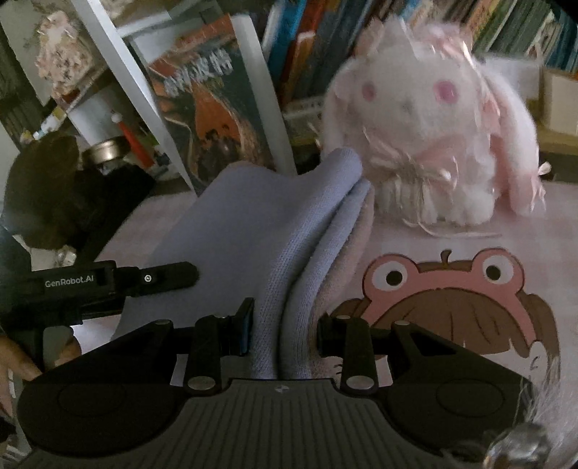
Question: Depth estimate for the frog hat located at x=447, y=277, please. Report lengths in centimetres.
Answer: Estimated at 18.0 cm.

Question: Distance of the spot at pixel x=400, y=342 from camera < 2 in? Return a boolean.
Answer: False

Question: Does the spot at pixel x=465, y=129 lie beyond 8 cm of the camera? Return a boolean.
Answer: True

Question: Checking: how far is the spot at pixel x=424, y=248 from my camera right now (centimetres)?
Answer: Roughly 20.6 cm from the viewpoint.

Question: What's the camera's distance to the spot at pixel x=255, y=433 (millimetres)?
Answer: It's roughly 41 mm from the lens.

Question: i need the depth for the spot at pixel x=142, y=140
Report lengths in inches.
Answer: About 18.6 in from the camera.

